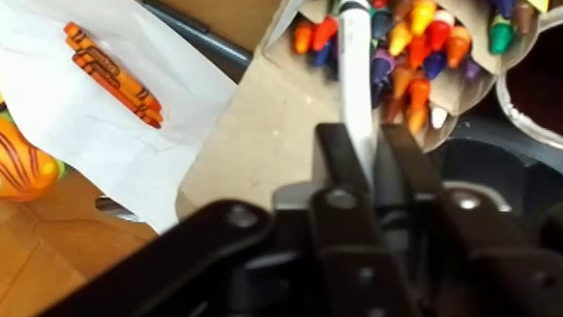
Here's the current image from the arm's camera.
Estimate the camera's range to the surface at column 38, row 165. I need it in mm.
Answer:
558 mm.
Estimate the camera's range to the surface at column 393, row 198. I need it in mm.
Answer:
152 mm.
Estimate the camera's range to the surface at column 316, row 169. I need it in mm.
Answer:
159 mm.
